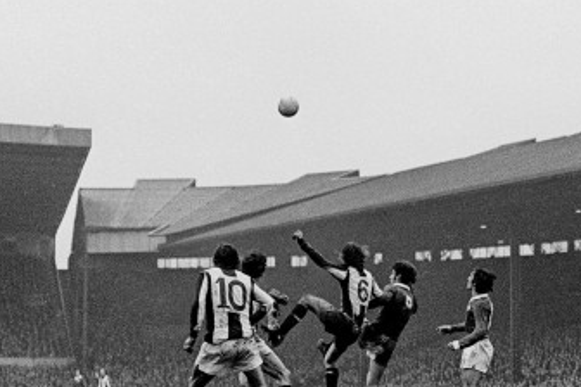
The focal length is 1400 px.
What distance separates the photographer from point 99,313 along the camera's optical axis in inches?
2826

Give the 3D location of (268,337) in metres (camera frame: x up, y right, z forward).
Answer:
(-1.80, -0.27, 17.43)

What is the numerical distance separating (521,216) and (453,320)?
8.19 meters

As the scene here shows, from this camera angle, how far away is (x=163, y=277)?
72.9 m

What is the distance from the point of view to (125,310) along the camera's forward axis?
71.2 meters

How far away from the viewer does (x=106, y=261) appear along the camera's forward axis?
7485 centimetres

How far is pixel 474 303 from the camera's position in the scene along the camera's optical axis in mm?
15819

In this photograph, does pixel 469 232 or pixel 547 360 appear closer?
pixel 547 360

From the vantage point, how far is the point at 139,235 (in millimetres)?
75347

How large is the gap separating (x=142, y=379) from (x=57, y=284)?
1446cm

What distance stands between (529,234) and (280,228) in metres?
12.0

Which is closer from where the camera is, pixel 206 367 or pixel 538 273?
pixel 206 367

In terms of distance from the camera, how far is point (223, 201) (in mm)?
78831

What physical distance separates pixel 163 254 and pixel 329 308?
56533mm

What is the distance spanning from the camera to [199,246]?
71.1 meters

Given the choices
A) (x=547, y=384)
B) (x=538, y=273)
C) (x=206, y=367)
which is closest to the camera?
(x=206, y=367)

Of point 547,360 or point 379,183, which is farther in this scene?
point 379,183

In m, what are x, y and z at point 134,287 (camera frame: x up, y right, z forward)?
(-4.89, -8.09, 72.72)

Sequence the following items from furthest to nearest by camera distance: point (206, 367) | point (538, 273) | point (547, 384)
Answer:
point (538, 273), point (547, 384), point (206, 367)

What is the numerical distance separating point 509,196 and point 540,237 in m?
6.67

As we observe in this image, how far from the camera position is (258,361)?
14.2 m

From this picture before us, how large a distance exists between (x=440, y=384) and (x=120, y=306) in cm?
2685

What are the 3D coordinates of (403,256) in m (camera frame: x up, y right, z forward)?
(-2.98, 5.35, 65.90)
